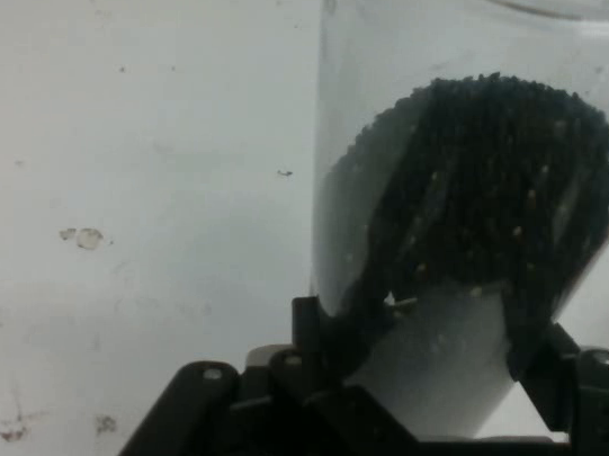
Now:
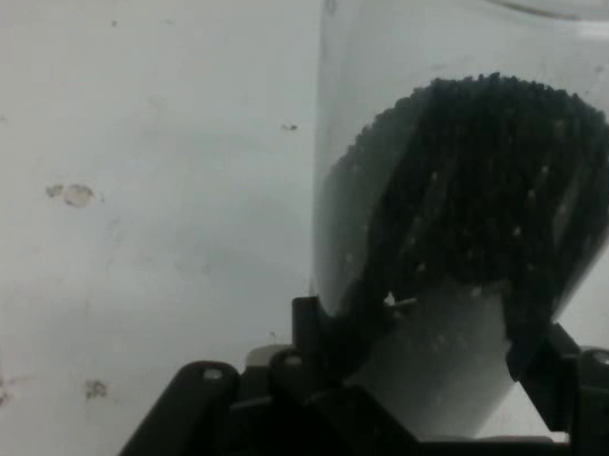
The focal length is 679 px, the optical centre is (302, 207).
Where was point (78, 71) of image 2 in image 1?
[88, 116]
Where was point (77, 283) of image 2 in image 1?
[88, 322]
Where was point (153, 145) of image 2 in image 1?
[158, 189]
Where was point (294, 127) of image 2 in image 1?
[289, 173]
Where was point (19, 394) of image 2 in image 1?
[36, 428]
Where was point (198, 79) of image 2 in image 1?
[200, 124]
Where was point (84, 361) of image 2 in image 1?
[96, 397]
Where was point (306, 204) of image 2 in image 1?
[300, 246]
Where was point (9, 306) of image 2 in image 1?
[26, 345]
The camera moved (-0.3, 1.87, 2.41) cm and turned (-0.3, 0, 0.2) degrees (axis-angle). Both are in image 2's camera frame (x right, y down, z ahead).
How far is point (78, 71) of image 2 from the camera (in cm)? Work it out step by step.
Match in image 1: (88, 116)
Lens distortion: small
Without the rotation = (88, 116) rotated by (0.3, 0, -0.2) degrees = (88, 113)
Parallax in y = 113 − 71 = 42 px
Pixels from centre = 113 − 207 = -94 px
Depth = (focal length × move down − pixels from centre × move ahead) / parallax = (679 × 1.87 − (-94) × 2.41) / 42 = (1269.73 − (-226.54)) / 42 = 1496.27 / 42 = 35.6 cm
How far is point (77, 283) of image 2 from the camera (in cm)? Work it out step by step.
Match in image 1: (88, 322)
Lens distortion: small
Without the rotation = (88, 322) rotated by (0.3, 0, -0.2) degrees = (89, 319)
Parallax in y = 319 − 283 = 36 px
Pixels from centre = 319 − 207 = 112 px
Depth = (focal length × move down − pixels from centre × move ahead) / parallax = (679 × 1.87 − 112 × 2.41) / 36 = (1269.73 − 269.92) / 36 = 999.81 / 36 = 27.8 cm
